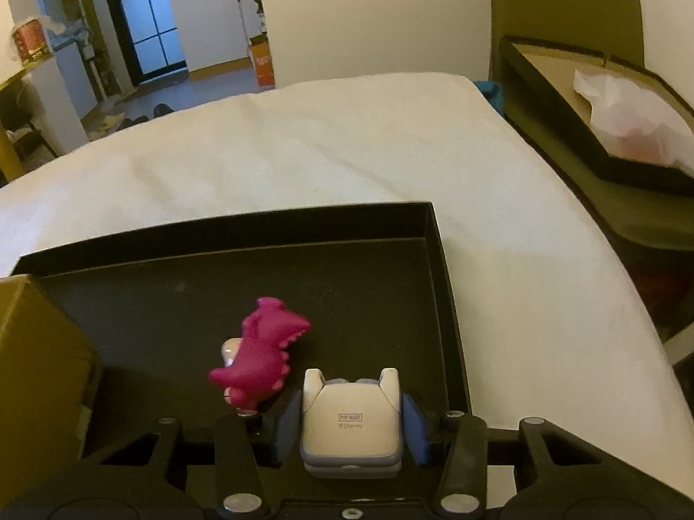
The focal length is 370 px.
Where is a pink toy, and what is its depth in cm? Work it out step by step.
Position in the image: (255, 373)
Edge pixels: (237, 339), (286, 376)
Span in the image = √((286 - 237)² + (376 - 339)²) = 61 px
Physical span ≈ 3.3 cm
Depth = focal length × physical span / span in the image = 370 × 3.3 / 61 = 20.0 cm
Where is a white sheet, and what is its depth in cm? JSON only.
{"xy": [560, 341], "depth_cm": 21.0}
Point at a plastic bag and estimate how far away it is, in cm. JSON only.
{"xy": [635, 125], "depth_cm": 30.5}
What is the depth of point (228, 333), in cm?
23.2
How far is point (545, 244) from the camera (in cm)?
26.2
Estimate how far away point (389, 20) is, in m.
1.112
